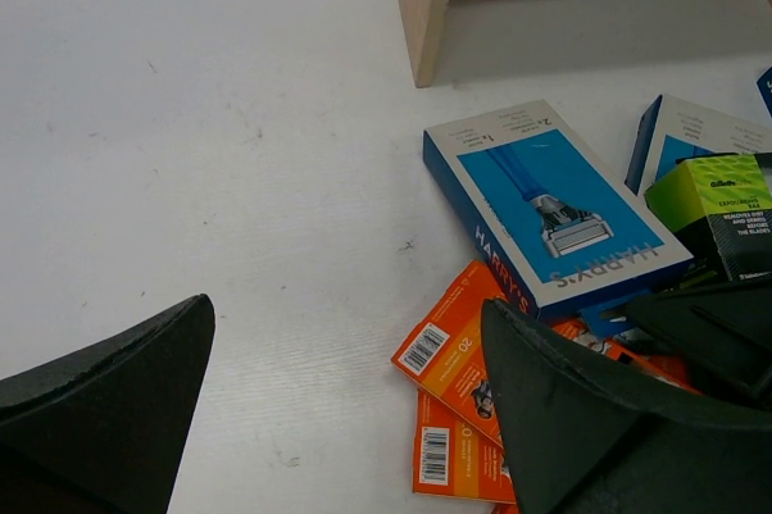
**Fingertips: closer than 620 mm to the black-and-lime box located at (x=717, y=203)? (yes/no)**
yes

